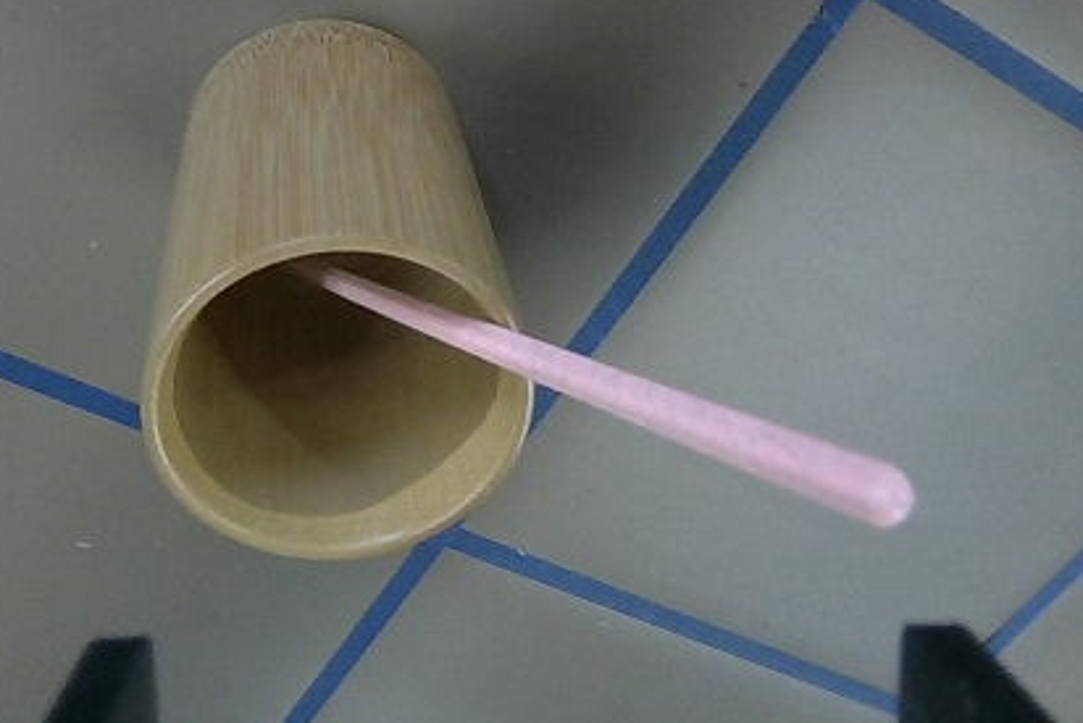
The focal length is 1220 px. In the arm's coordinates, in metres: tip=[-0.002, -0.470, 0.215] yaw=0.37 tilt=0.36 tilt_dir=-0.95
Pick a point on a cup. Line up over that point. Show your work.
Cup: pixel (314, 427)
Spot straight below the gripper: (398, 96)
Offset right in the image ≈ -0.028 m
Offset up in the image ≈ -0.056 m
Image right, in the arm's axes = (cos(yaw), sin(yaw)) = (cos(0.37), sin(0.37)) = (0.932, 0.362)
Image up, in the arm's axes = (-sin(yaw), cos(yaw)) = (-0.362, 0.932)
Move = offset right · image right + offset up · image up = -0.028 · (0.932, 0.362) + (-0.056) · (-0.362, 0.932) = (-0.006, -0.062) m
Goal = tip + move = (-0.002, -0.470) + (-0.006, -0.062) = (-0.008, -0.532) m
Distance to move = √((-0.006)² + (-0.062)²) = 0.062 m
Lined up before moving (within 0.02 m)? 0.062 ≥ 0.02, so no
